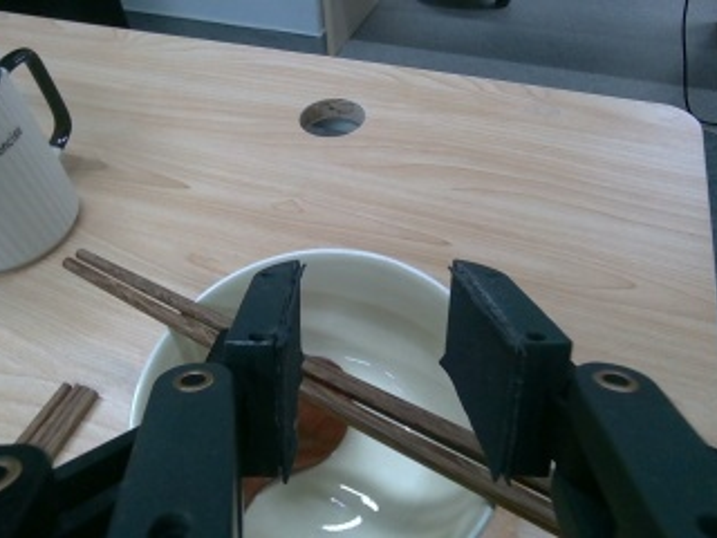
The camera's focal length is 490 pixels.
Query: Is the surface at <218, 413> less than 100 mm away from where the picture was taken? Return JSON.
Result: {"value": true}
Query: Point to a bowl. Return JSON.
Result: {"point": [388, 294]}
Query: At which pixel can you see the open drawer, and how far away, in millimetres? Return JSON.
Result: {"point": null, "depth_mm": null}
Query: Compute the depth of the surface at <671, 50> in camera coordinates. (Unit: millimetres) Return JSON.
Result: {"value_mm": 1515}
